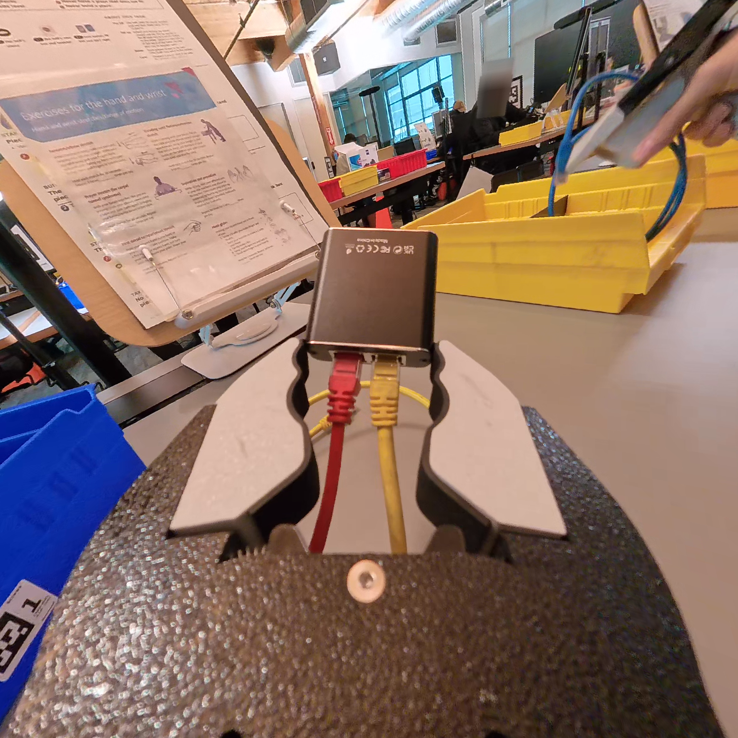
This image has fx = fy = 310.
ok so the worktop at (559, 379) and the point at (59, 388), which one is further away from the camera in this shot Answer: point at (59, 388)
The point at (414, 184) is how far from the camera (inches)? Digits only. Answer: 83.6
i need the depth for the point at (728, 692)
[inches] Digits only. Answer: 4.5
Distance of the point at (477, 479) from the lens (inches)? Digits only. Answer: 2.7
How much farther into the scene does the point at (521, 151) lie than the point at (123, 210) (inches)? Digits only. Answer: 102.4
